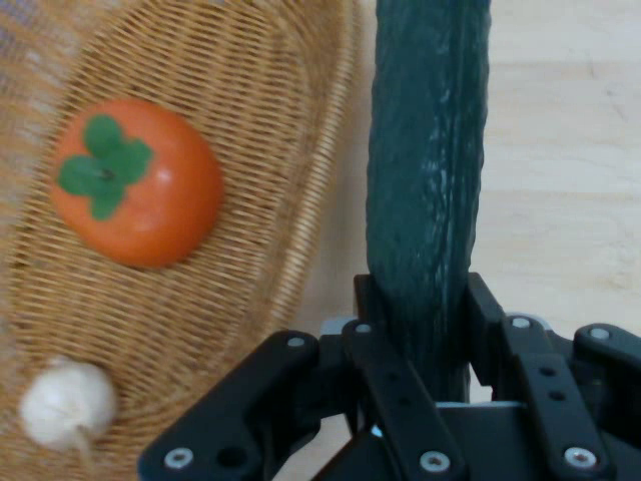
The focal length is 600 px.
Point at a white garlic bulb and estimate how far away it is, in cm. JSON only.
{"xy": [65, 403], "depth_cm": 31.6}
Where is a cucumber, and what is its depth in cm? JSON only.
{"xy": [426, 170], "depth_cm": 16.6}
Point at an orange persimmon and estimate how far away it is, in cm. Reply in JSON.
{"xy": [136, 179], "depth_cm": 30.1}
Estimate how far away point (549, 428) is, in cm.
10.2
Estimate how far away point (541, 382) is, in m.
0.12
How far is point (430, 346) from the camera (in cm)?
17.4
